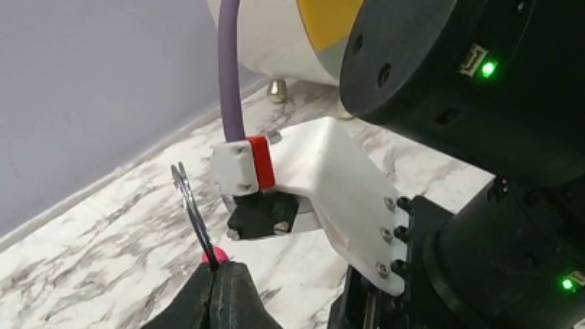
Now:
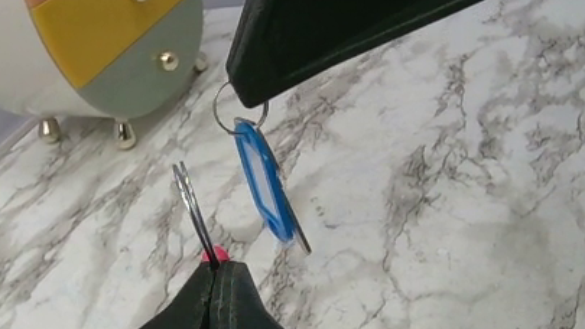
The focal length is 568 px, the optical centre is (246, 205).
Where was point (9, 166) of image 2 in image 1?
hidden
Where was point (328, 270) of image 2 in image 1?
hidden
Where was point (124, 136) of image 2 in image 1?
[344, 107]
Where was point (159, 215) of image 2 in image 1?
hidden
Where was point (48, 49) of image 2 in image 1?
[300, 10]
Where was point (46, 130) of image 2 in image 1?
[275, 90]
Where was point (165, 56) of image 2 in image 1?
hidden
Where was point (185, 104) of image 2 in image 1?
hidden
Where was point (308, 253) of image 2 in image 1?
hidden
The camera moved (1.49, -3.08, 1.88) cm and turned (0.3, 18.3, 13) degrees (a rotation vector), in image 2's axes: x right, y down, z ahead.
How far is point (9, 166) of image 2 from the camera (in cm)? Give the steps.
In image 1: hidden, so can't triangulate
Depth ≈ 66.6 cm
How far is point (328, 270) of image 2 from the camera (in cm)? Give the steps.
In image 1: hidden, so can't triangulate
Depth ≈ 39.7 cm
